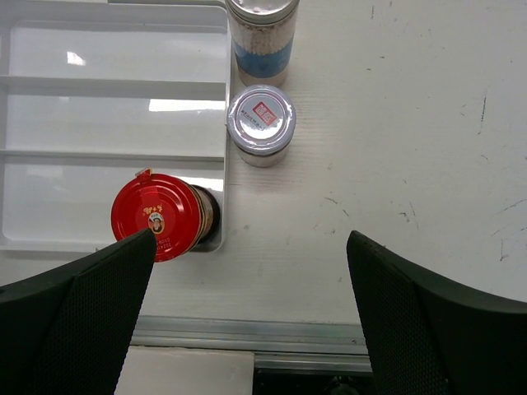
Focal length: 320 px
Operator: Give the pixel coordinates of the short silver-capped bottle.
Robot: [261, 119]
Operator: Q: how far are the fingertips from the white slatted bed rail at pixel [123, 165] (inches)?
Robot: white slatted bed rail not visible
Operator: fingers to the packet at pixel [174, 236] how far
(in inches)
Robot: not in this picture
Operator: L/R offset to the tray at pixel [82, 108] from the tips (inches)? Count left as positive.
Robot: +8.2
